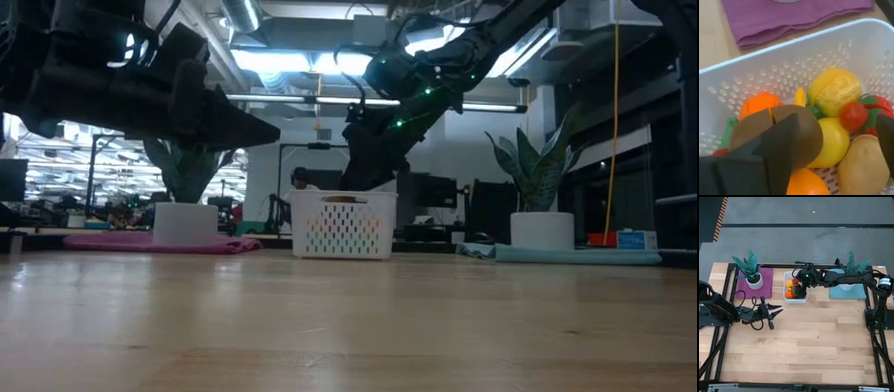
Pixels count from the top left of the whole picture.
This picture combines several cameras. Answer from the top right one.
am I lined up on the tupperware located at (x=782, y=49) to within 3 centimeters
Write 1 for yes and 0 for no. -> 0
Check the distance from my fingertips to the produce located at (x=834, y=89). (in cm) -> Distance is 6.8 centimeters.
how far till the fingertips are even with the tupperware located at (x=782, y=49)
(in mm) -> 53 millimeters.
